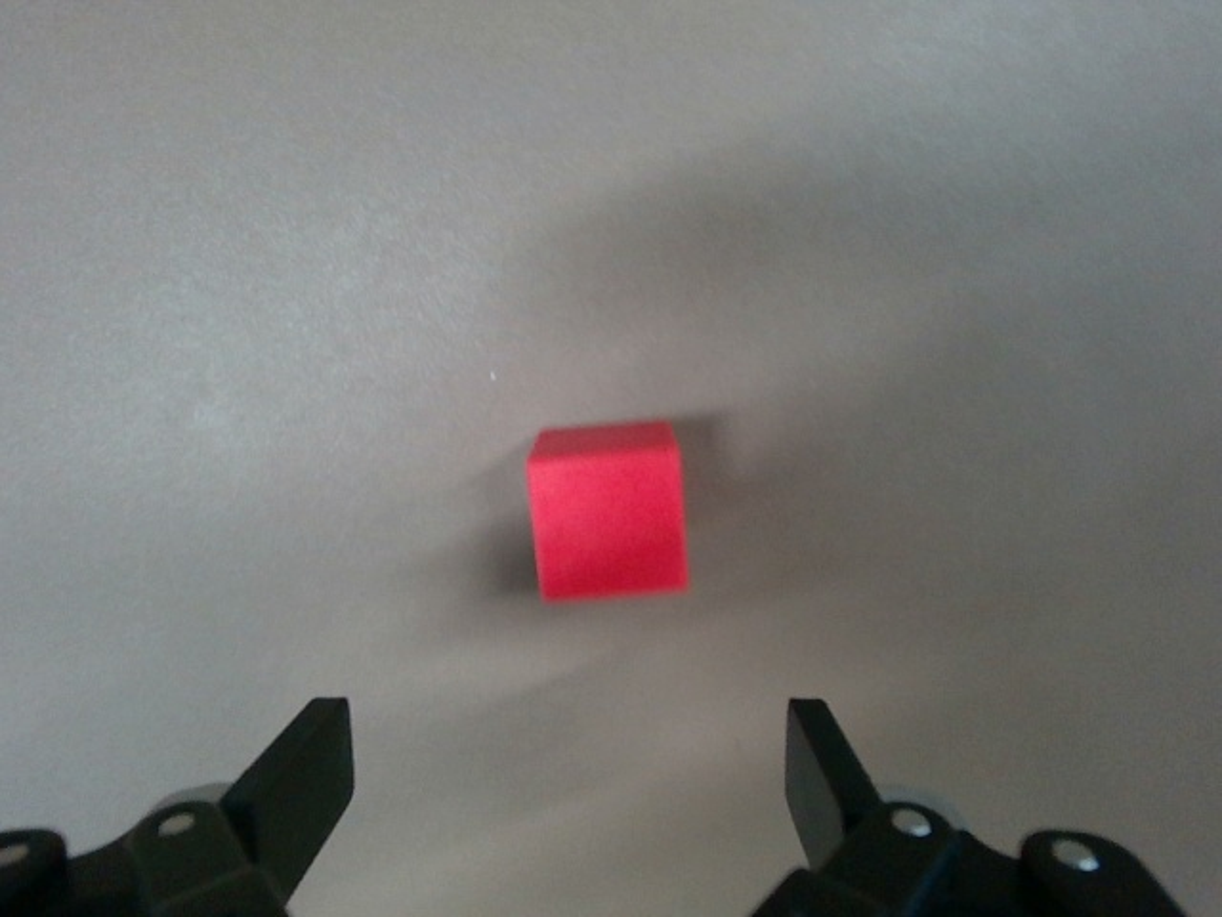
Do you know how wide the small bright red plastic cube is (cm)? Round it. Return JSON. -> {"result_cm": 3}
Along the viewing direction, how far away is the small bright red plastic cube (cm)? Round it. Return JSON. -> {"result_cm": 17}
